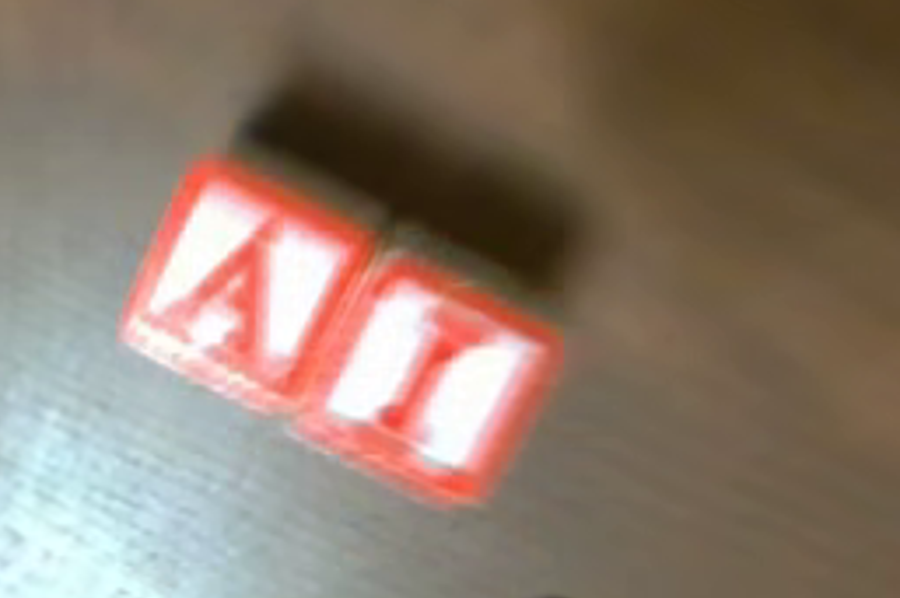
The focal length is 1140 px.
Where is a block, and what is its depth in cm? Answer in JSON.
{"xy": [257, 260], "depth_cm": 16.4}
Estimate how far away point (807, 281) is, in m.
0.187
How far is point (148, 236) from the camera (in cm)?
19.6
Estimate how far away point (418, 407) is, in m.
0.166
